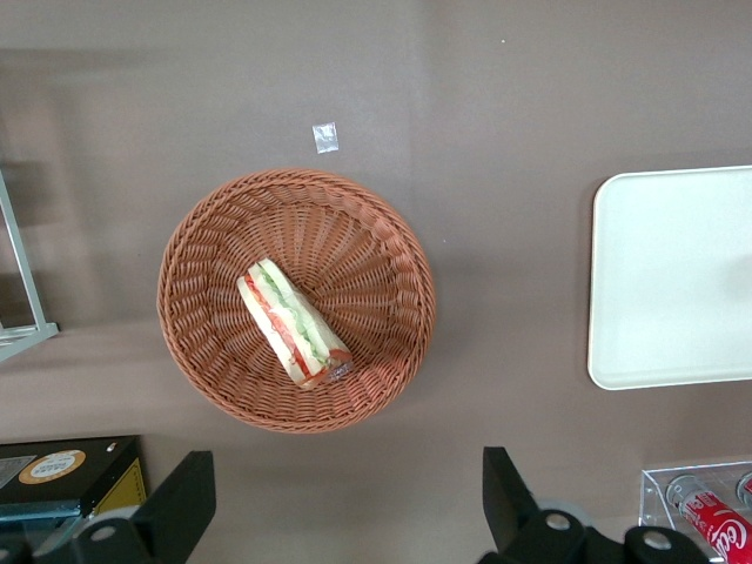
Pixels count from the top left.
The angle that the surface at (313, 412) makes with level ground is 61 degrees.
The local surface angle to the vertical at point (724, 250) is 90 degrees.
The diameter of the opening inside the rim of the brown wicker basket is 27.3 centimeters.
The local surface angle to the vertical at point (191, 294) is 31 degrees.
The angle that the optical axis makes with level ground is 78 degrees.
